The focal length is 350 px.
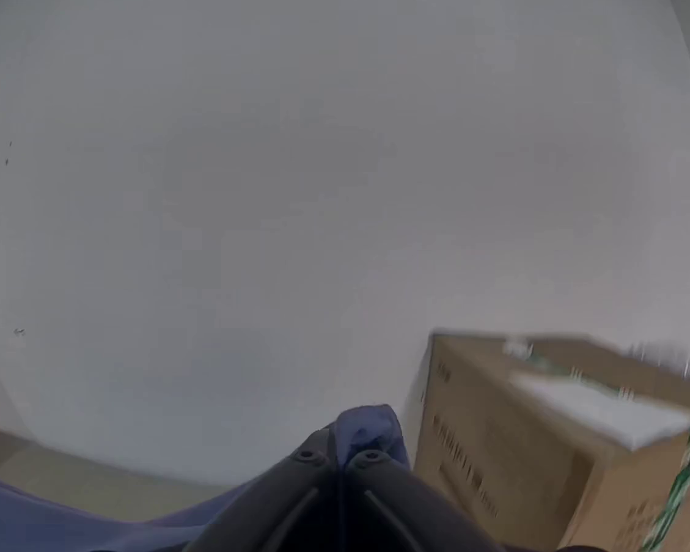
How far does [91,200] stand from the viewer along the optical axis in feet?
2.569

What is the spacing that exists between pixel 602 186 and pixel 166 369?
1396mm

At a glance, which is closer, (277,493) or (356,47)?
(277,493)

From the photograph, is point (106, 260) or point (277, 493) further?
point (106, 260)

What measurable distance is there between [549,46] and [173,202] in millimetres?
1228

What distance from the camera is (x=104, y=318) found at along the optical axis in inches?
31.90

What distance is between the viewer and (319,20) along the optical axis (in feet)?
2.612

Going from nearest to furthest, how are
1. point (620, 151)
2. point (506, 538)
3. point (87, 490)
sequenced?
point (506, 538)
point (87, 490)
point (620, 151)

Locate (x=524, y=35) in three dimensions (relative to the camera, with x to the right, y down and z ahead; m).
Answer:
(0.566, -0.760, 0.833)

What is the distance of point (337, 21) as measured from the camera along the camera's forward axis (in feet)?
2.625

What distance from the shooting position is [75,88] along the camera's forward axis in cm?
74.6

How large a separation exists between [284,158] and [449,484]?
853 mm

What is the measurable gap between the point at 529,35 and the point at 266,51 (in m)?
0.808

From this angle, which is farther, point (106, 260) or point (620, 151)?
point (620, 151)

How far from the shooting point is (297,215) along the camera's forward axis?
831 millimetres

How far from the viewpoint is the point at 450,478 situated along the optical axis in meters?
0.649

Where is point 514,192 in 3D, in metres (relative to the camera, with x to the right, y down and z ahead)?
(0.461, -0.231, 0.862)

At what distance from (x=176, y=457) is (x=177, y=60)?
1.134 meters

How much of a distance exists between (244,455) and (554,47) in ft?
5.174

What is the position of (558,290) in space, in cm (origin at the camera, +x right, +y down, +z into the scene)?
(61.9, 3.7, 88.9)

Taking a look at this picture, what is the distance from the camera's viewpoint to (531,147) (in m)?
0.858

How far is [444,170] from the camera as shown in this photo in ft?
2.780

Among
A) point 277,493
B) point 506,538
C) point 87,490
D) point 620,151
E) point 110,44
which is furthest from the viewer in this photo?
point 620,151
